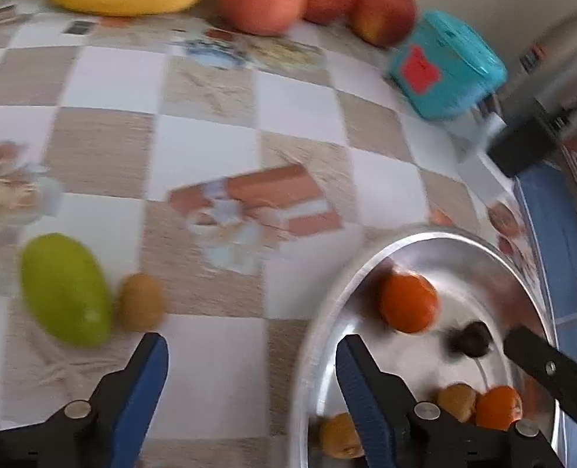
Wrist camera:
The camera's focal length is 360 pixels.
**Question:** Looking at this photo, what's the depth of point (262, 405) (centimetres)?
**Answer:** Depth: 16.3 cm.

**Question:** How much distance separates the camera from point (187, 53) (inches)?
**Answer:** I'd say 9.4 in.

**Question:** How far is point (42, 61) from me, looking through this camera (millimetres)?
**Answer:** Around 191 mm.

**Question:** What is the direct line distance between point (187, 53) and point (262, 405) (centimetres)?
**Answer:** My estimate is 24.1 cm.

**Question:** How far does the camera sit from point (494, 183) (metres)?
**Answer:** Its depth is about 0.285 m.

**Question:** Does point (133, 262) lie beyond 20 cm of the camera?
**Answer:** No.

